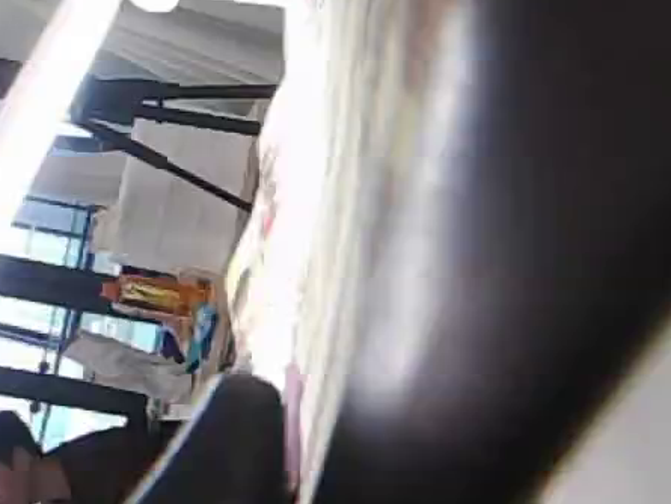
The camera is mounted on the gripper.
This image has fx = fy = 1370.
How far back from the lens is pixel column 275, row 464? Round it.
That's 10 cm.

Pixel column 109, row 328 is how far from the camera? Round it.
It's about 305 cm away.

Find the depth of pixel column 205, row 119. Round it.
It's about 253 cm away.

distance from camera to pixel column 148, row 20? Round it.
It's roughly 255 cm from the lens.

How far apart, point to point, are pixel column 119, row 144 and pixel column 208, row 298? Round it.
My estimate is 41 cm.

